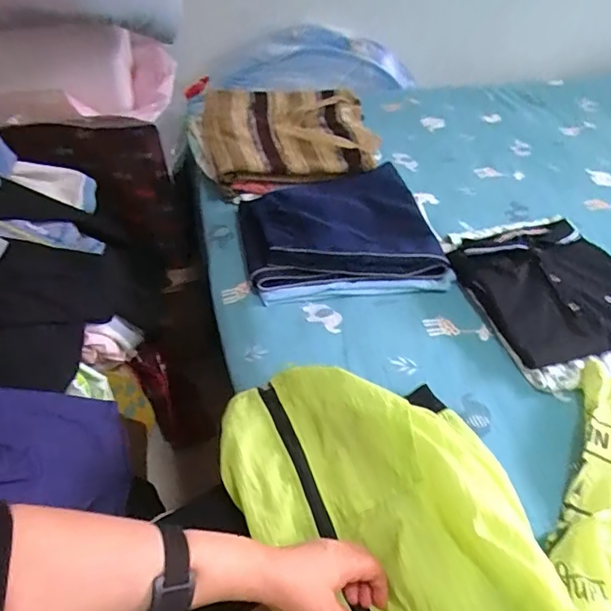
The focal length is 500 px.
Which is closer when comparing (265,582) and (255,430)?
(265,582)

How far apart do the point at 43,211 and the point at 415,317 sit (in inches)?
21.58

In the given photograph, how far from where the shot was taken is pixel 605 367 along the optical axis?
25.51 inches

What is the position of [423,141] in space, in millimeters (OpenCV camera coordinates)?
(243, -336, 1031)

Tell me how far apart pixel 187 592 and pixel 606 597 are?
1.180 ft

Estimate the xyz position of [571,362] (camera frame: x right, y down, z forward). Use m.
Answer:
(0.351, 0.075, 0.664)

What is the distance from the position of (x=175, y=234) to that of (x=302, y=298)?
15.22 inches

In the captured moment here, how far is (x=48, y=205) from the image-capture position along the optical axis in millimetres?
722

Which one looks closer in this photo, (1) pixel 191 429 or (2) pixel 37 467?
(2) pixel 37 467

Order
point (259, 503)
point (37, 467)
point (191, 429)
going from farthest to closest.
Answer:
point (191, 429) → point (37, 467) → point (259, 503)

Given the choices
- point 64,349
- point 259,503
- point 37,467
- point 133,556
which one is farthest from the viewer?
point 64,349

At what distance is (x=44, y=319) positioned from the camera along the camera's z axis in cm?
63.3

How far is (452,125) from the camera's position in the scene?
3.510 feet

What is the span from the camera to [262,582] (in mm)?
413

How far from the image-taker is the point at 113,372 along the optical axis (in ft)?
2.517

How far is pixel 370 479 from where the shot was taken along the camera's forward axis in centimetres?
52.5

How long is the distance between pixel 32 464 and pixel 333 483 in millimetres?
338

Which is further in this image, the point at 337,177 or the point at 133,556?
the point at 337,177

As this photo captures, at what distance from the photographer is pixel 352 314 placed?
741 mm

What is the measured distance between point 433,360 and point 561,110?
83.8 cm

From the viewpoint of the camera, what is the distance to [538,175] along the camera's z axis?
98.7 centimetres

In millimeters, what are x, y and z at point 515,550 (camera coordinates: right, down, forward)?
(183, 214, 439)

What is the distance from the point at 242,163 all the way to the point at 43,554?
2.111 ft
